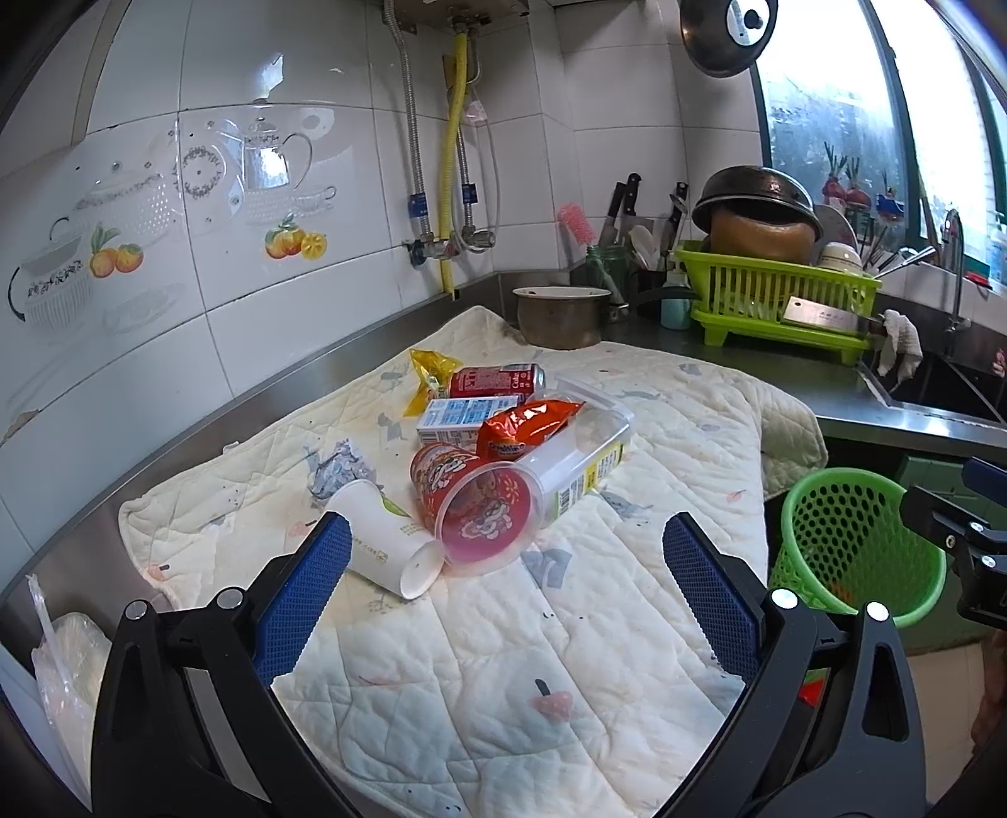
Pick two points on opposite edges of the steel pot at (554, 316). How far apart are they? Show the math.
True span: about 17.9 cm
Opposite edges: (518, 317), (614, 317)
Span in the image = 614 - 518 = 96 px
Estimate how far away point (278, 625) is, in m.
0.063
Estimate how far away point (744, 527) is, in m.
0.278
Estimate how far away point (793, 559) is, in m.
0.300
